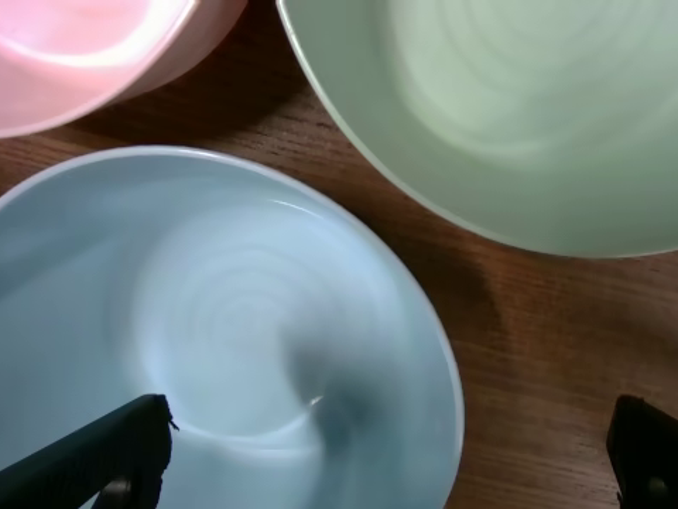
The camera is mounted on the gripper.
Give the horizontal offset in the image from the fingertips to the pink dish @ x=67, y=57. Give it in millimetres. Left by 90 millimetres.
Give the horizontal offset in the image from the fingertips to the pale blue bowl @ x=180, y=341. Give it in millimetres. Left by 69 millimetres.
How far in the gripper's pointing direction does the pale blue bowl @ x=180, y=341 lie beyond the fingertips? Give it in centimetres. Around 5.1 centimetres.
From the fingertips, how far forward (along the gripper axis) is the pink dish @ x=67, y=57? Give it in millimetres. Around 67 millimetres.
